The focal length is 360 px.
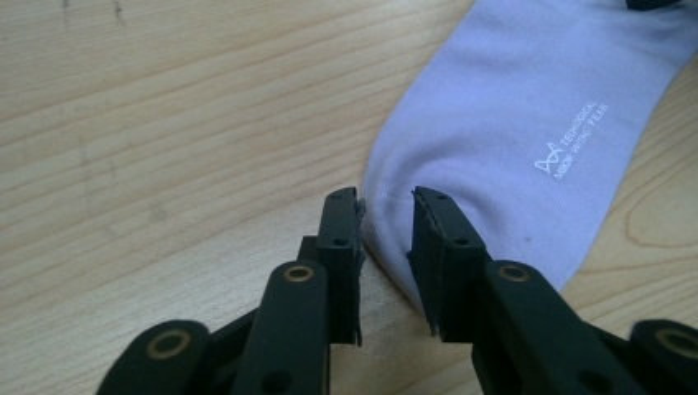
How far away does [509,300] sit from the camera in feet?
0.201

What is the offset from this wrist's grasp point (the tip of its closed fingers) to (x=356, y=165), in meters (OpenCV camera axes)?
(-0.007, -0.019, 0.016)

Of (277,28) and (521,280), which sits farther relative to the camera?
(277,28)

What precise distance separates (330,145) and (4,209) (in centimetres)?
11.2

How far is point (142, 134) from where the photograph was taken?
0.132m

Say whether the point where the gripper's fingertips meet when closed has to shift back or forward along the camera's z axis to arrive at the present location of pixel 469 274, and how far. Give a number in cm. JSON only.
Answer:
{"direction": "back", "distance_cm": 4.1}

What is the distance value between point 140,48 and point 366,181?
11.4 cm

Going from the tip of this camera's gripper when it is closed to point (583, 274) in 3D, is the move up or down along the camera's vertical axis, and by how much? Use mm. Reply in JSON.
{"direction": "down", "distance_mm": 17}

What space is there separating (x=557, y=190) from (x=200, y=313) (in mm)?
118

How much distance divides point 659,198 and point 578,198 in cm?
3.1

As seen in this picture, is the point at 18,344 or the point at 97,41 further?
the point at 97,41

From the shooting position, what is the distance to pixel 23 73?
0.141 m

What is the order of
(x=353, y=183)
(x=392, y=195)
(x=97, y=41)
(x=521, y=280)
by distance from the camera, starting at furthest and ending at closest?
(x=97, y=41)
(x=353, y=183)
(x=392, y=195)
(x=521, y=280)

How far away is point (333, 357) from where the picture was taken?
0.104m

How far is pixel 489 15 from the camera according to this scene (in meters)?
0.148

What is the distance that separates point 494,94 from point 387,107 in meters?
0.039

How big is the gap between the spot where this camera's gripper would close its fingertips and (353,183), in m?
0.018

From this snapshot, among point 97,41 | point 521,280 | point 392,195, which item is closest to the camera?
point 521,280

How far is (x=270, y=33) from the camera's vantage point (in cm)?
15.2

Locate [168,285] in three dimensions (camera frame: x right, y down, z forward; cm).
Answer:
(-5.6, 2.7, 11.1)

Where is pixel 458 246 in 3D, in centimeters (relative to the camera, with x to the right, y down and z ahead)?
(2.2, 1.0, 7.1)

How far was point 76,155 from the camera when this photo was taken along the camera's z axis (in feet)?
0.419

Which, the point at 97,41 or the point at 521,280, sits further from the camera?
the point at 97,41

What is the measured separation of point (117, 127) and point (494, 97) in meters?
0.138

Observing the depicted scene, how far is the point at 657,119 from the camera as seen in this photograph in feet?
0.461

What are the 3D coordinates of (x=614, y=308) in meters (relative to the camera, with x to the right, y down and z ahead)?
(0.084, 0.035, 0.112)

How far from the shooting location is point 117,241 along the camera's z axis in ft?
0.381
